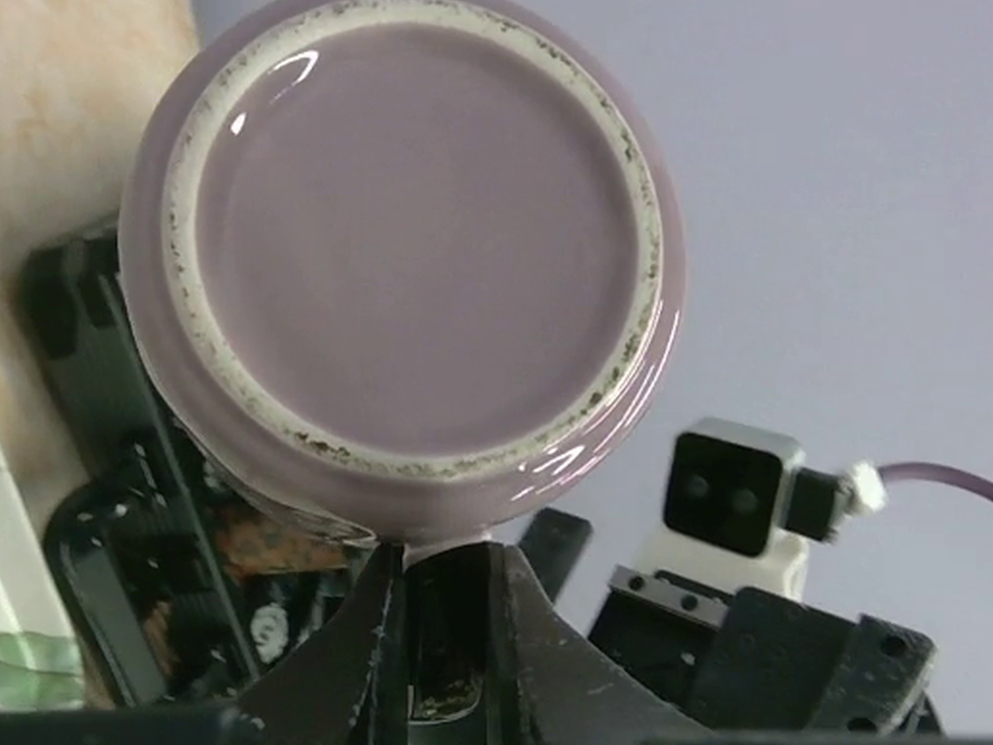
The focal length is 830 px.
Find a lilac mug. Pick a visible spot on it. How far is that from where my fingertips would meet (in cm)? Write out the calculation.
Where the fingertips would meet: pixel (450, 564), depth ~ 14.9 cm
Lilac mug: pixel (405, 268), depth ~ 11.4 cm
Ahead = object depth - fingertip depth = 11.4 - 14.9 = -3.5 cm
Right of the fingertips ~ -0.6 cm
Down from the fingertips ~ -4.5 cm
Total distance = sqrt(ahead**2 + right**2 + down**2) = sqrt((-3.5)**2 + (-0.6)**2 + (-4.5)**2) = 5.7 cm
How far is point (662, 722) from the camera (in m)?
0.07
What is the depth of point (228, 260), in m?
0.11
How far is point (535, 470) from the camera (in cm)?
11.6
